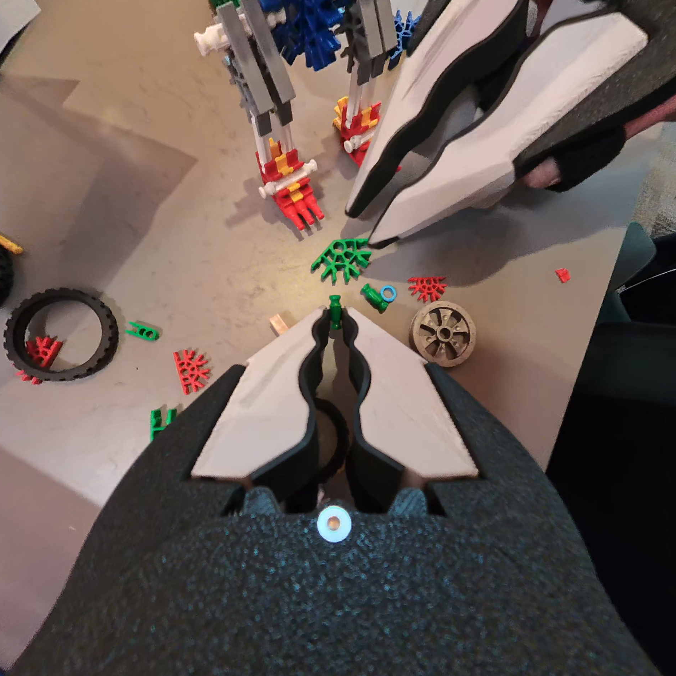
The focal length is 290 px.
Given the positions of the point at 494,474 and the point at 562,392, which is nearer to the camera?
the point at 494,474

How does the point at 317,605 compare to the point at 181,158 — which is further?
the point at 181,158

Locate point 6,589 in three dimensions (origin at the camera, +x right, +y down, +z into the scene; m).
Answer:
(-0.151, 0.115, 0.131)

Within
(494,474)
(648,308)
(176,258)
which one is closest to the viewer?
(494,474)

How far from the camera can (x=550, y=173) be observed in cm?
11.3

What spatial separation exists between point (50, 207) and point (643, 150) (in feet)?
1.222

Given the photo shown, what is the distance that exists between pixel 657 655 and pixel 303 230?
0.895 ft

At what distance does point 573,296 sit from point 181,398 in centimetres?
24.1

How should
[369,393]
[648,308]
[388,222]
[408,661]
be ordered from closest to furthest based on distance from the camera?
[408,661]
[369,393]
[388,222]
[648,308]

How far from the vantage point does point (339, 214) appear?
0.171 m

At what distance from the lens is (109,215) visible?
15.4cm

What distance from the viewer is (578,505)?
0.171 metres

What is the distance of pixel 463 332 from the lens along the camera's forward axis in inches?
6.71

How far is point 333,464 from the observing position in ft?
0.498

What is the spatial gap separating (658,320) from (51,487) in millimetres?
974

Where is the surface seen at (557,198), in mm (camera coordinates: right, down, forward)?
(145, -92, 190)

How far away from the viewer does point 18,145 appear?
152 mm

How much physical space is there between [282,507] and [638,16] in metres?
0.219

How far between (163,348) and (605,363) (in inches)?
10.68

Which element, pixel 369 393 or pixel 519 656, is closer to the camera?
pixel 519 656

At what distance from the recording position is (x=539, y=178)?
115 mm

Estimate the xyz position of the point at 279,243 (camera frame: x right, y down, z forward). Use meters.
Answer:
(-0.033, -0.054, 0.165)

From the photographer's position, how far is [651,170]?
1427 mm
